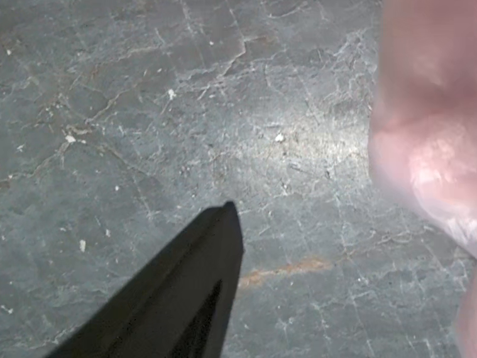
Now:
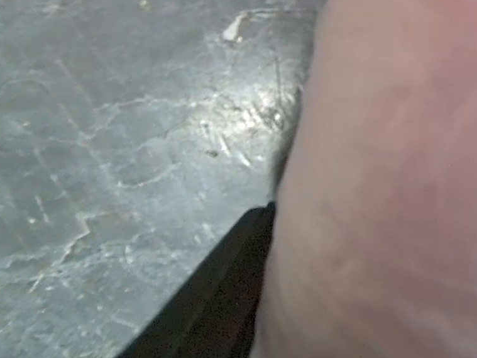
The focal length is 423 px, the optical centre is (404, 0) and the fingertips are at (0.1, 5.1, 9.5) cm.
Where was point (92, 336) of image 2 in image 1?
[231, 137]
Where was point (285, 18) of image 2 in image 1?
out of view
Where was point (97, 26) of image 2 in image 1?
out of view
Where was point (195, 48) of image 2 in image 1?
out of view
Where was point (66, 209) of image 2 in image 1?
[234, 34]
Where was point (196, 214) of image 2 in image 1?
[313, 38]
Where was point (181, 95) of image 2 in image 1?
out of view
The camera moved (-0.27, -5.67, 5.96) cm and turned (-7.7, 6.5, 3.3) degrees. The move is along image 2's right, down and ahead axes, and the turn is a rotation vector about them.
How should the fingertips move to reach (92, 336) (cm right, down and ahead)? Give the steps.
Match in image 1: (231, 137)
Lens distortion: small
Without the rotation = (231, 137) rotated by (7.7, -6.5, -3.3) degrees = (186, 93)
Shift in y = 93 - 336 = -243 px
Pixels from centre = 93 - 0 = 93 px
Depth = (focal length * move down - pixels from centre * move ahead) / shift = (423 * (-5.67) - 93 * 5.96) / (-243) = (-2398.41 - 554.28) / (-243) = -2952.69 / (-243) = 12.2 cm
Right of the camera ≈ -9.1 cm
Down from the camera ≈ 9.1 cm
Offset = (right, down, depth) - fingertips = (-9.1, 9.1, 12.2) - (0.1, 5.1, 9.5) = (-9.2, 4.0, 2.7) cm
Between the fingers? no
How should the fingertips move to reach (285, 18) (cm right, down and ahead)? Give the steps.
Match in image 1: out of view, so can't triangulate
Depth by eye ≈ 9.0 cm
Right of the camera = (x - centre x) * depth / focal length = (285 - 404) * 9.0 / 423 = -2.5 cm
Down from the camera = (y - centre y) * depth / focal length = (18 - 0) * 9.0 / 423 = 0.4 cm
Offset = (right, down, depth) - fingertips = (-2.5, 0.4, 9.0) - (0.1, 5.1, 9.5) = (-2.6, -4.7, -0.5) cm
Between the fingers? no
